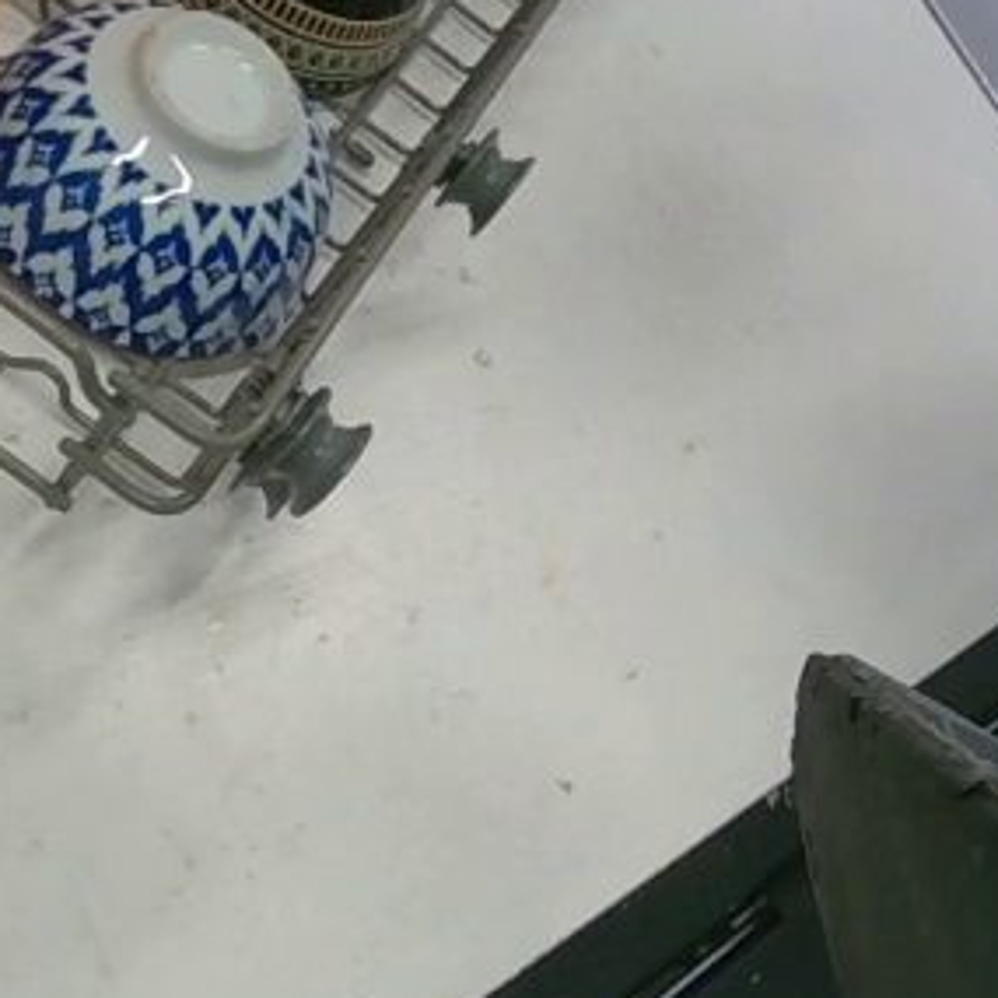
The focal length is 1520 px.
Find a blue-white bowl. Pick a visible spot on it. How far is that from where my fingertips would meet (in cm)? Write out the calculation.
Where the fingertips would meet: at (341, 678), depth: about 14.9 cm
Blue-white bowl: at (138, 145), depth: about 41.9 cm
Ahead = object depth - fingertip depth = 41.9 - 14.9 = 27.0 cm
Right of the fingertips: about -6.6 cm
Down from the fingertips: about -11.6 cm
Distance = sqrt(ahead^2 + right^2 + down^2) = sqrt(27.0^2 + (-6.6)^2 + (-11.6)^2) = 30.1 cm
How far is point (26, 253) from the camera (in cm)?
43.1
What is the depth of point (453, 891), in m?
0.438
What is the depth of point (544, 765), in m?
0.472
